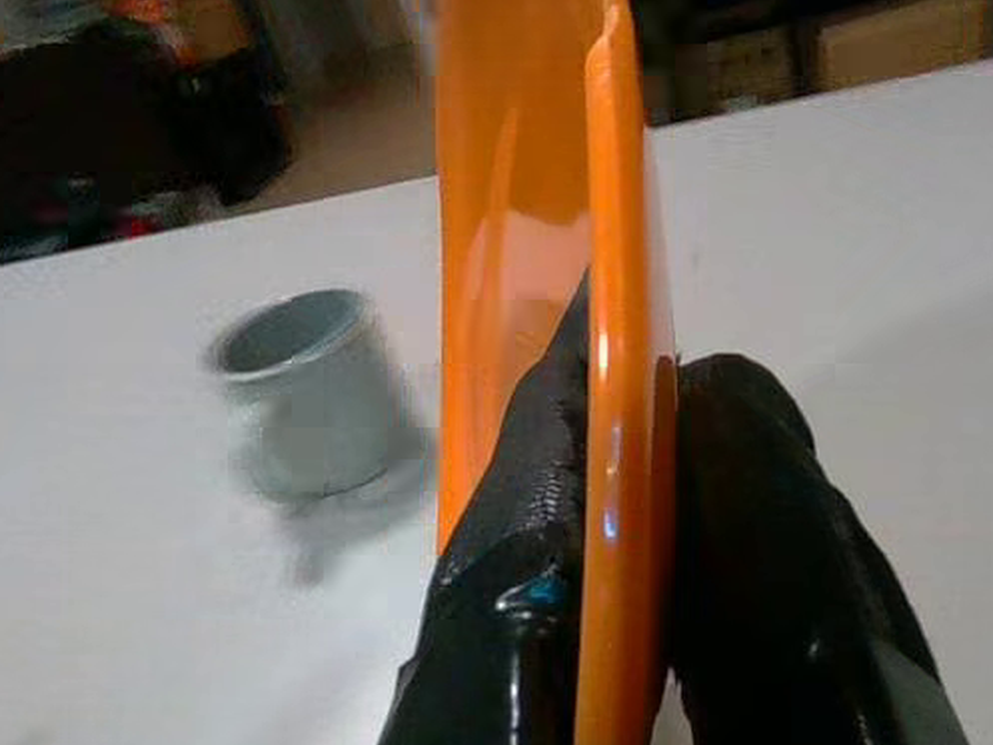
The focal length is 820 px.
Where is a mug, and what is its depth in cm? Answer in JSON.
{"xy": [306, 376], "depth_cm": 35.5}
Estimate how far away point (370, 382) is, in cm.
38.3
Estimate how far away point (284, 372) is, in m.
0.349
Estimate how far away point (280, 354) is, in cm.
41.1
